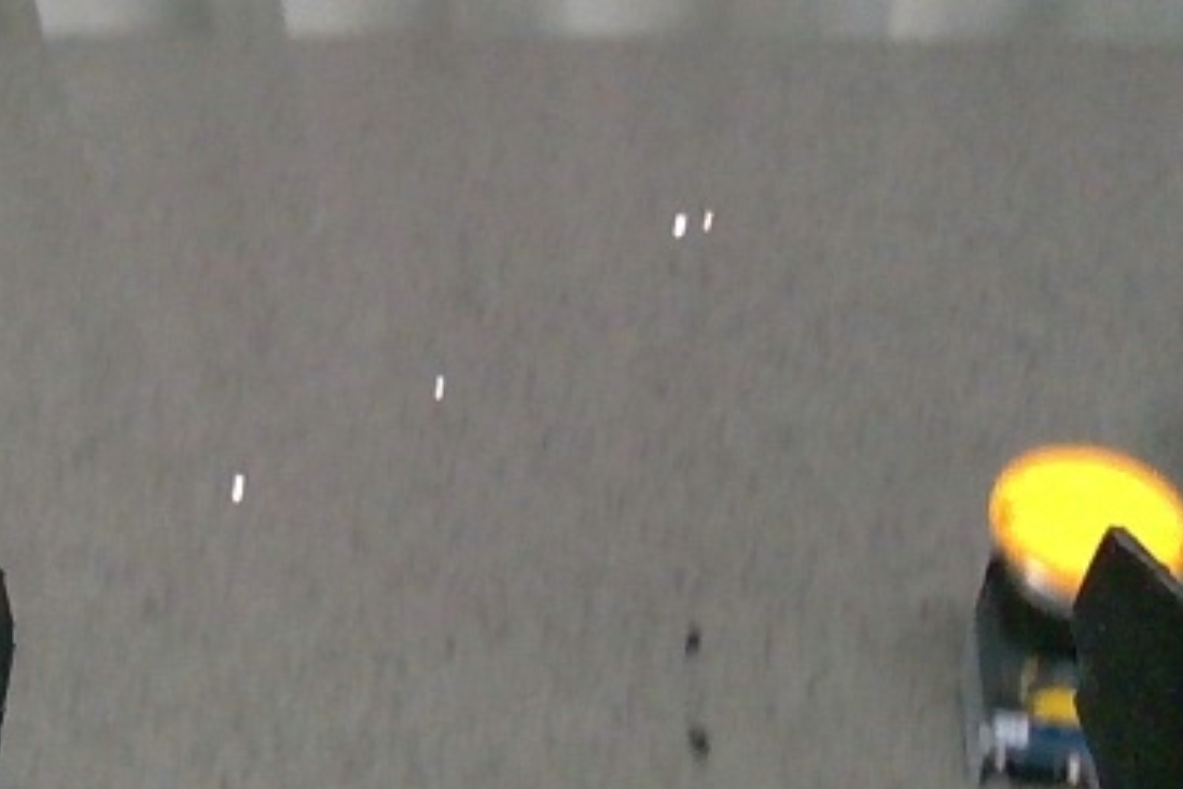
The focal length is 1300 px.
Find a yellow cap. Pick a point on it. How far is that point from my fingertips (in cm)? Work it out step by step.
Where the fingertips would meet: at (515, 591), depth ≈ 10.2 cm
Yellow cap: at (1061, 496), depth ≈ 25.9 cm
Ahead = object depth − fingertip depth = 25.9 − 10.2 = 15.7 cm
Right of the fingertips ≈ 12.4 cm
Down from the fingertips ≈ 1.4 cm
Distance = √(ahead² + right² + down²) = √(15.7² + 12.4² + 1.4²) = 20.1 cm
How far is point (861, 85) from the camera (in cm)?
56.5
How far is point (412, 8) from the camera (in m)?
0.680
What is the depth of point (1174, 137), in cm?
50.6
